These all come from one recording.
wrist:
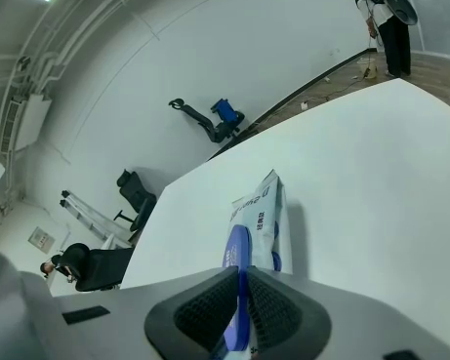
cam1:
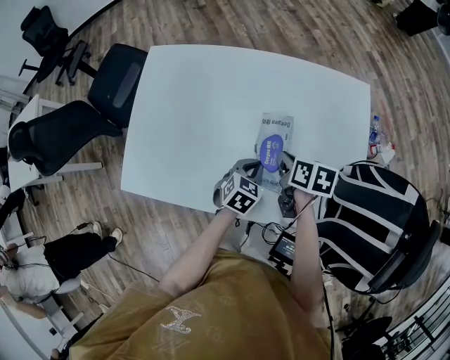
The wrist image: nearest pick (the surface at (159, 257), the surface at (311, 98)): The surface at (159, 257).
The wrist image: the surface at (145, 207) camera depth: 1.2 m.
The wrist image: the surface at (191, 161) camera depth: 2.5 m.
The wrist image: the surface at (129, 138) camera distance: 2.1 m.
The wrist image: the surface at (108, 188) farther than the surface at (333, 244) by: 2.3 m.
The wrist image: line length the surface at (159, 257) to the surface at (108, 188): 2.8 m.
